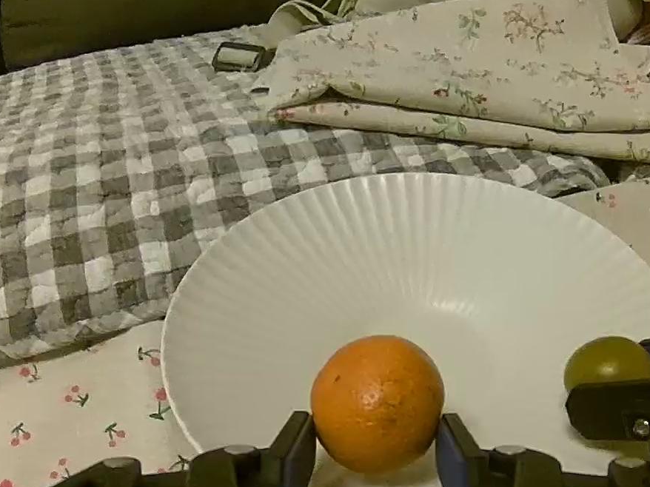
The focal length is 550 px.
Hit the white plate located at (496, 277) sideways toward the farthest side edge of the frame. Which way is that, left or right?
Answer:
left
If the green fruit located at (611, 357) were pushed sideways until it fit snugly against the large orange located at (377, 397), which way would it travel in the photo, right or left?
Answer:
left
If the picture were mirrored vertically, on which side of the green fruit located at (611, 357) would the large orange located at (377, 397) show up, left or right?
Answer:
left
